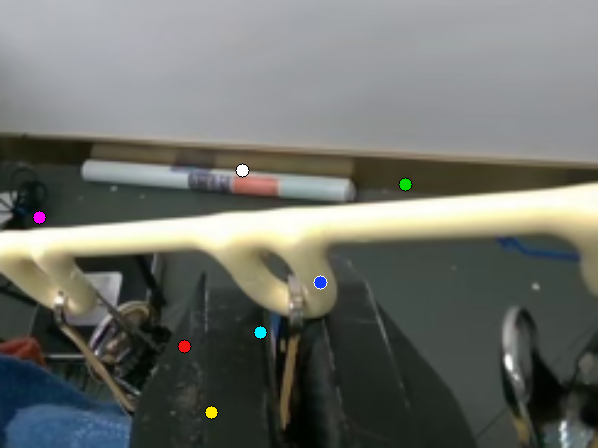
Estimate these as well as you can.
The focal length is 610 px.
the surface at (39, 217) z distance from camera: 130.8 cm
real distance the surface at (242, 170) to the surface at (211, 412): 123.2 cm
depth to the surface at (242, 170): 128.3 cm
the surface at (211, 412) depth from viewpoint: 6.3 cm
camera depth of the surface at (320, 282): 7.5 cm
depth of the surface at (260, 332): 7.2 cm
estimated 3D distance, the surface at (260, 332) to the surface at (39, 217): 136.4 cm
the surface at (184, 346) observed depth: 7.1 cm
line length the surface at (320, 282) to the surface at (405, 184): 117.4 cm
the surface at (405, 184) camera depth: 122.8 cm
